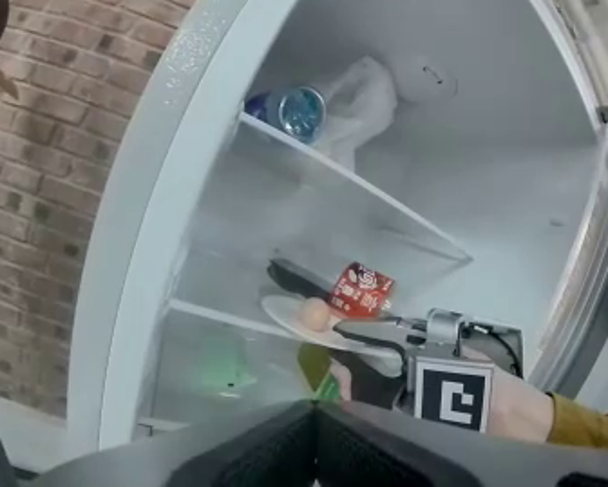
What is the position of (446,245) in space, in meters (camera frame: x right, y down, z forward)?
(0.255, 0.000, 0.458)

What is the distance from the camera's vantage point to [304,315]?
0.342 meters

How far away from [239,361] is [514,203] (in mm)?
540

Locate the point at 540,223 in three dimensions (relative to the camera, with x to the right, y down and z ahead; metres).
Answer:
(0.348, -0.036, 0.329)

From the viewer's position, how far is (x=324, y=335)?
0.310 metres

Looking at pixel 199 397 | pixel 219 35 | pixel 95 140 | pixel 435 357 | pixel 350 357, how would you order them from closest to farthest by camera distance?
pixel 219 35 → pixel 435 357 → pixel 350 357 → pixel 199 397 → pixel 95 140

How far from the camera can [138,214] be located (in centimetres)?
11.0

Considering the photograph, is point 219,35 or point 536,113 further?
point 536,113

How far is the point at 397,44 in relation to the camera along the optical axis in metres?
0.320

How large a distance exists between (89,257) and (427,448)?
0.490ft

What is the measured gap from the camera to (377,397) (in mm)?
241

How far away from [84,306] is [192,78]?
0.377 feet

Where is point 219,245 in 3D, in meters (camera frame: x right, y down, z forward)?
(-0.169, 0.002, 0.538)

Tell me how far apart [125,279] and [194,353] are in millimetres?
411

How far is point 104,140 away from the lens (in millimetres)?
528

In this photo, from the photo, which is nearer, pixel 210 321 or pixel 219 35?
pixel 219 35

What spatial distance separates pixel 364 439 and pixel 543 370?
345 millimetres

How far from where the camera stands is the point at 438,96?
0.386m

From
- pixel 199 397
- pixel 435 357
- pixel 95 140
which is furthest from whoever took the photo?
pixel 95 140

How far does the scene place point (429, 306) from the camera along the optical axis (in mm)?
460

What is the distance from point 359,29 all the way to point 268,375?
0.624 m

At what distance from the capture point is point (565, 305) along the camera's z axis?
0.262m

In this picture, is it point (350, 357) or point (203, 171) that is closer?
point (203, 171)
